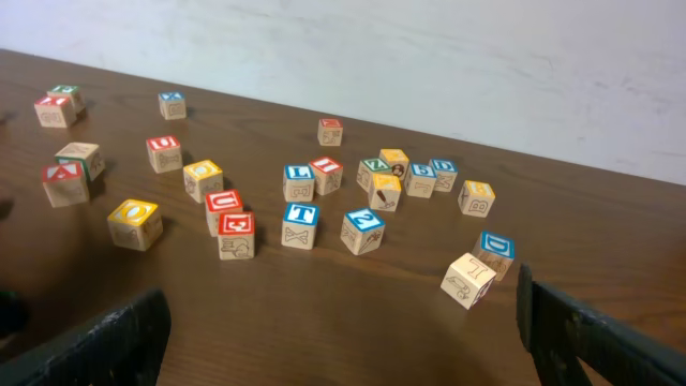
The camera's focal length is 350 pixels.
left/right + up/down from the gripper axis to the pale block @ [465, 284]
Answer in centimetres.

Right by 10.6 centimetres and down by 12.3 centimetres

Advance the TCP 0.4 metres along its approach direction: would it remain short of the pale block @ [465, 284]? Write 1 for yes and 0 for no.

0

